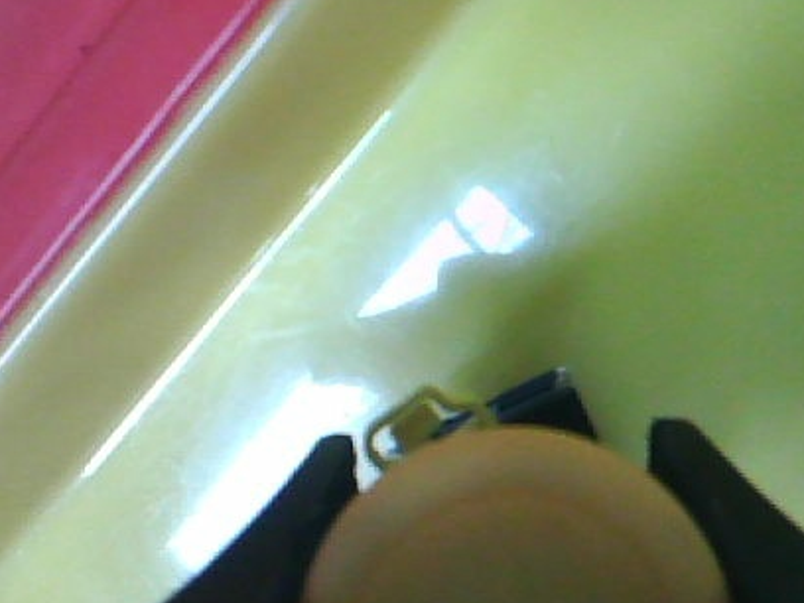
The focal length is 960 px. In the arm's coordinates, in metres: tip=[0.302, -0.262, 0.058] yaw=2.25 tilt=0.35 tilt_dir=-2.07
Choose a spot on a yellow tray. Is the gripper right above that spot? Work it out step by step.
Yellow tray: pixel (714, 103)
Spot straight below the gripper: (515, 503)
Gap right in the picture ≈ 0.029 m
Gap up in the picture ≈ 0.051 m
Picture right, in the arm's axes = (cos(yaw), sin(yaw)) = (cos(2.25), sin(2.25)) = (-0.628, 0.778)
Picture up, in the arm's axes = (-sin(yaw), cos(yaw)) = (-0.778, -0.628)
Move = gap right × picture right + gap up × picture up = 0.029 × (-0.628, 0.778) + 0.051 × (-0.778, -0.628) = (-0.058, -0.009) m
Goal = tip + move = (0.302, -0.262) + (-0.058, -0.009) = (0.244, -0.271) m
Length of the move = √((-0.058)² + (-0.009)²) = 0.059 m
Lined up (within 0.02 m)? 0.059 ≥ 0.02, so no
